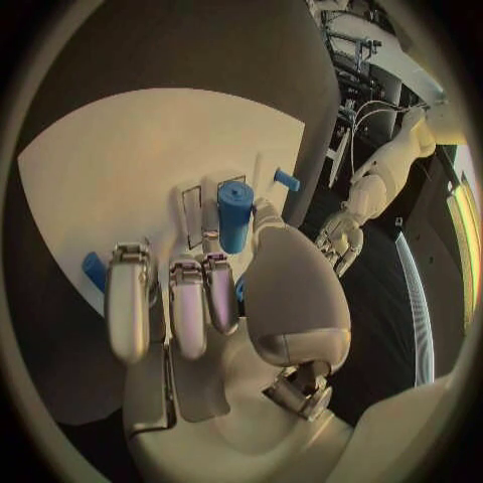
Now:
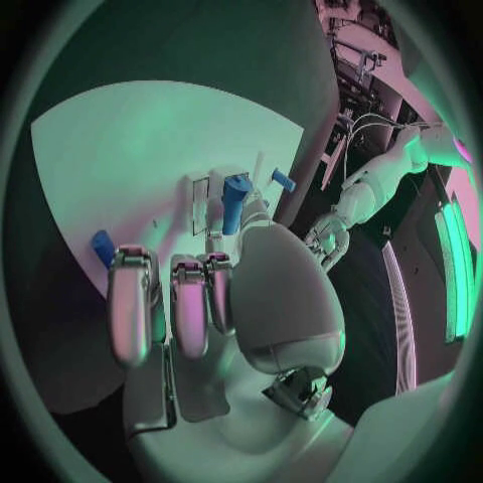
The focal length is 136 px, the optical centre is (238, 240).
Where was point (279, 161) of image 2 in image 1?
[280, 161]
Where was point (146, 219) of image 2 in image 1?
[137, 236]
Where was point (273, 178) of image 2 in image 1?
[275, 179]
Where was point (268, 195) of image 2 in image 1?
[271, 198]
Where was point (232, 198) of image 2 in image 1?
[228, 205]
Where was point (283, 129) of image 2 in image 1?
[282, 126]
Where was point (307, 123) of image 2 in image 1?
[307, 118]
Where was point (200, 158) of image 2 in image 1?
[190, 166]
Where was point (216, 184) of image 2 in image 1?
[209, 192]
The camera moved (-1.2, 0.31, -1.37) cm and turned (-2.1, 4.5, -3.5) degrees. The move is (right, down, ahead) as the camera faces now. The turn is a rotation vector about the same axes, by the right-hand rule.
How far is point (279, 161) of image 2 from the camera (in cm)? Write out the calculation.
Match in image 1: (280, 161)
Lens distortion: too large to triangulate
Depth ≈ 24.0 cm
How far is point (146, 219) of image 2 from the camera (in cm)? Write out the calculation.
Match in image 1: (137, 236)
Lens distortion: too large to triangulate
Depth ≈ 10.6 cm
